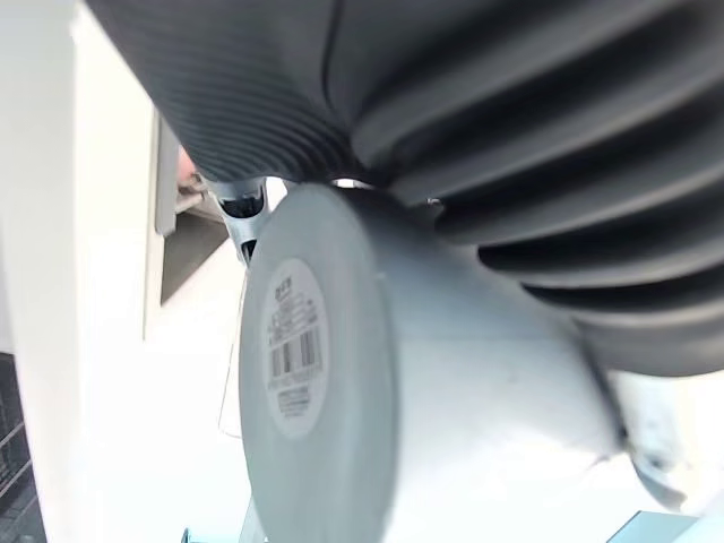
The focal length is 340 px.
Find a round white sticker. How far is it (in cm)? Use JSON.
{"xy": [295, 327], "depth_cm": 7.9}
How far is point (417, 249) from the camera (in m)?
0.065
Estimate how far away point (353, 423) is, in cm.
6.2
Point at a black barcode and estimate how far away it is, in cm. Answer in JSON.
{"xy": [295, 355], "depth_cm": 7.8}
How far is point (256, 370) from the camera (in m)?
0.095
